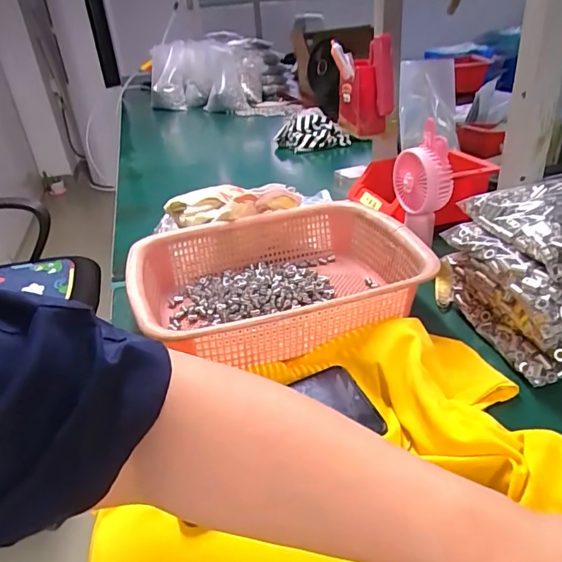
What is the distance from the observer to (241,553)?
30.2cm

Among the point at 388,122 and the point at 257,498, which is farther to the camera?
the point at 388,122

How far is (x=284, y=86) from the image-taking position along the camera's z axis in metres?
1.742

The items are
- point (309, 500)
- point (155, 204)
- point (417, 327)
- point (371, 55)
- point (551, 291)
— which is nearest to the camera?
point (309, 500)

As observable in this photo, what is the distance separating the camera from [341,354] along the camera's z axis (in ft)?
1.395

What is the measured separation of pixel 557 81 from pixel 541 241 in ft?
0.538

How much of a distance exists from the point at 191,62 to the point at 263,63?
0.252 metres

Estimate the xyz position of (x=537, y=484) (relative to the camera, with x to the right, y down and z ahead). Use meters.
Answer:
(0.162, 0.129, 0.298)

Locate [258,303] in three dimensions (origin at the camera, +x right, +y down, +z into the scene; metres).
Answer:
(-0.023, 0.024, 0.489)

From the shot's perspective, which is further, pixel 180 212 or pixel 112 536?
pixel 180 212

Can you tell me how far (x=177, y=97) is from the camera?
5.516 feet

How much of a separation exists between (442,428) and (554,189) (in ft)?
0.828

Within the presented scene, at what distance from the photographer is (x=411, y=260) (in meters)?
0.494

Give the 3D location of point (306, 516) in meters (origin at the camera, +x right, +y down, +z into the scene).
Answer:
(0.011, 0.107, 0.215)

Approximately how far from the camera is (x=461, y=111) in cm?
114.8

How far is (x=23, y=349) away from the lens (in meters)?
0.208

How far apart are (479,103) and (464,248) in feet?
2.239

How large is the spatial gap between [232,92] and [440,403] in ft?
4.658

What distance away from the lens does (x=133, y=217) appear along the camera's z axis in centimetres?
122.0

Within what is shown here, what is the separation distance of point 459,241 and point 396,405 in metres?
0.182

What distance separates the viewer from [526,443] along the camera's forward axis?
1.072 ft

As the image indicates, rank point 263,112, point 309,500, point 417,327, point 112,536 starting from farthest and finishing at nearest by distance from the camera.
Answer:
1. point 263,112
2. point 417,327
3. point 112,536
4. point 309,500
